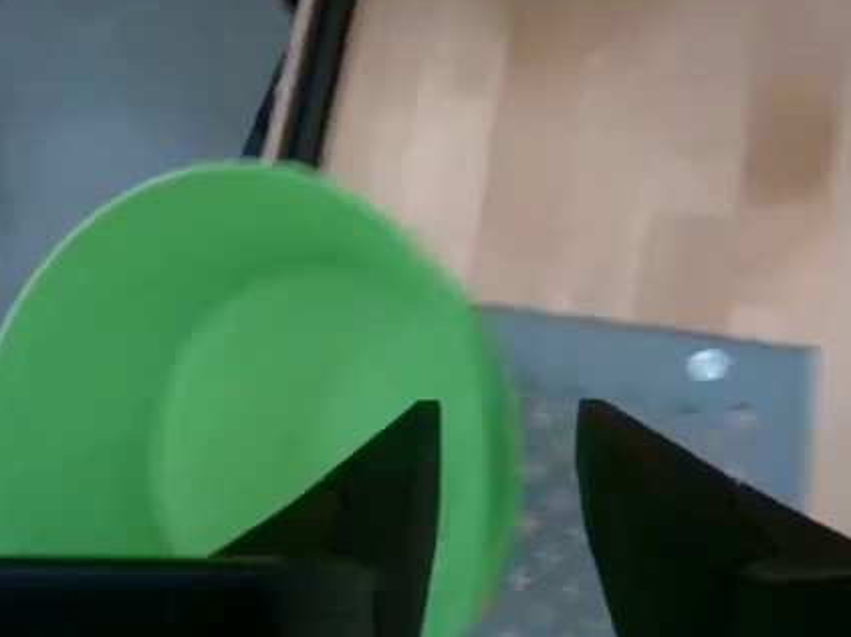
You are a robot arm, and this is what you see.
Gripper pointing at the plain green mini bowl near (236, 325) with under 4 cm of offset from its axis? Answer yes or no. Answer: no
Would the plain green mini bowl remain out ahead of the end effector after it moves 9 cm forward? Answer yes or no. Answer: no
